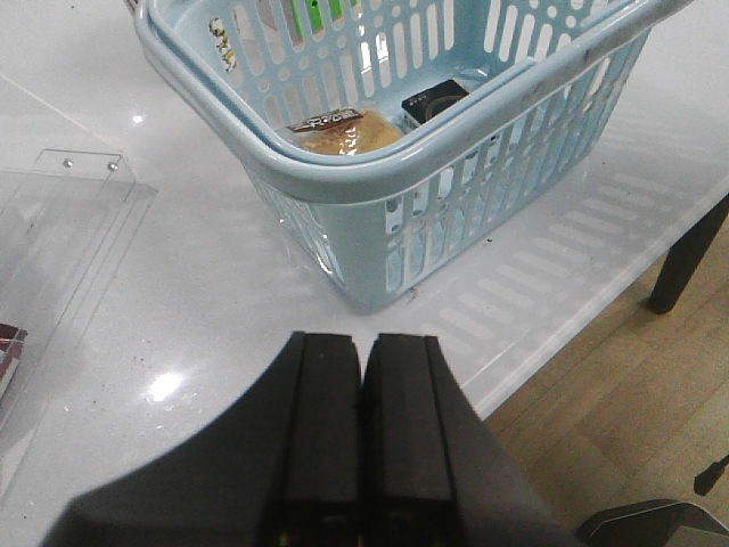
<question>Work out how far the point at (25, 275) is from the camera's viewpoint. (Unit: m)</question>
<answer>0.466 m</answer>
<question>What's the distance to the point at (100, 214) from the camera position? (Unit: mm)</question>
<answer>496 mm</answer>
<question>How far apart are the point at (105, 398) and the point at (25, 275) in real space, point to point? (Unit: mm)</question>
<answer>146 mm</answer>
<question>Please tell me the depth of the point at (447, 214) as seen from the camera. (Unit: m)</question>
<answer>0.362 m</answer>
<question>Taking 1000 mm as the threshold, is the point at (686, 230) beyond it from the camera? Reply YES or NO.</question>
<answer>NO</answer>
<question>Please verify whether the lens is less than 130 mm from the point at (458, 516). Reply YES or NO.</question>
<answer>YES</answer>
